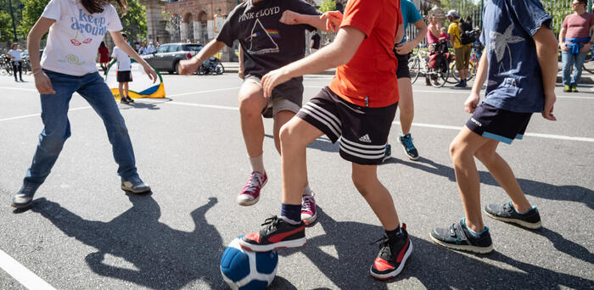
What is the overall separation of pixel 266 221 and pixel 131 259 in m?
0.94

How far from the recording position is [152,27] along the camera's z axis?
42.4 meters

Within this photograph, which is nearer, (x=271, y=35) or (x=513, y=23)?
(x=513, y=23)

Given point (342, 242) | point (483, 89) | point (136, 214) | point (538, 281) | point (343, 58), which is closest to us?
point (343, 58)

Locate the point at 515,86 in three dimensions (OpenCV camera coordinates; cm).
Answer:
(123, -33, 231)

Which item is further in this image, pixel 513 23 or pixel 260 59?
pixel 260 59

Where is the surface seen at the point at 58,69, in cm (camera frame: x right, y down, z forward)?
(-191, -60, 330)

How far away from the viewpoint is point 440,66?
11.7m

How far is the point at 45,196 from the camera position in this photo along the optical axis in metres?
3.68

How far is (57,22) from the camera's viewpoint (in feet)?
10.6

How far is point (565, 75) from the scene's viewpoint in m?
9.59

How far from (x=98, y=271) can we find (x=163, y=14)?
49.6m

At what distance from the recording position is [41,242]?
9.12 ft

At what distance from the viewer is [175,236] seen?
2.85 m

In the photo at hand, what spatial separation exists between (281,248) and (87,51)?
2395 millimetres

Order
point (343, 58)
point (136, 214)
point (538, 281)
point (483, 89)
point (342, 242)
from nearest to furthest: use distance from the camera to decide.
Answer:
point (343, 58)
point (538, 281)
point (342, 242)
point (136, 214)
point (483, 89)

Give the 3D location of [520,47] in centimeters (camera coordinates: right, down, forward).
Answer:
(126, -55, 231)

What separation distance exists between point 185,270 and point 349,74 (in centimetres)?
145

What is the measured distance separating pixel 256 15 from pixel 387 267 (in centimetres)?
201

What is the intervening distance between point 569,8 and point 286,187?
64.8 feet

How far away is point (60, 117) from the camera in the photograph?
3.34 meters

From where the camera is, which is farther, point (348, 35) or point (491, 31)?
point (491, 31)

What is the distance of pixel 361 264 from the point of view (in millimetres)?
2414
